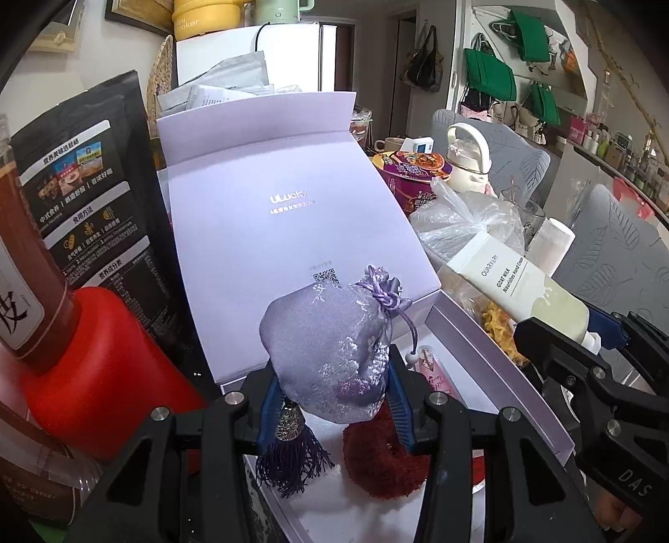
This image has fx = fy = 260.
Is the dark purple tassel @ (292, 460) in front of the dark red fluffy scrunchie @ (384, 460), as seen from the camera?
[A] No [B] Yes
Answer:
[B] Yes
Is the box lid @ (284, 217) in front of the lilac drawstring pouch @ (330, 350), as seen from the camera?
[A] No [B] Yes
Answer:
[A] No
Is the spot at pixel (479, 427) in front of the open lilac box @ (501, 376), as seen from the camera?
[A] Yes [B] No
Answer:
[A] Yes
Is the spot at pixel (252, 243) in front of the spot at pixel (372, 450), as seen from the camera?
[A] No [B] Yes
Answer:
[A] No
Is the spot at pixel (444, 137) in front of the spot at pixel (392, 432), as seen from the camera?
[A] Yes [B] No
Answer:
[B] No
Is the spot at pixel (368, 441) in front of the spot at pixel (310, 252), as seen from the camera?
[A] Yes [B] No
Answer:
[A] Yes
Tell me how far it is between the box lid @ (284, 217) and the dark purple tassel @ (292, 460).
[A] 41.3 cm [B] 18.9 cm [C] 8.6 cm [D] 3.9 cm
Answer:
[B] 18.9 cm
